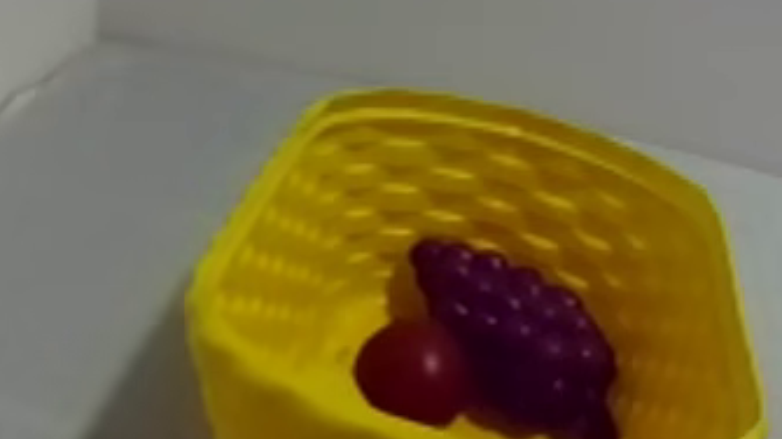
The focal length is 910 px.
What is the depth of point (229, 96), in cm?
65.4
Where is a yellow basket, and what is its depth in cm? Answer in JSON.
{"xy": [290, 414], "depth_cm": 25.9}
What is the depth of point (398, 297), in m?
0.447
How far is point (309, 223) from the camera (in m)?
0.407
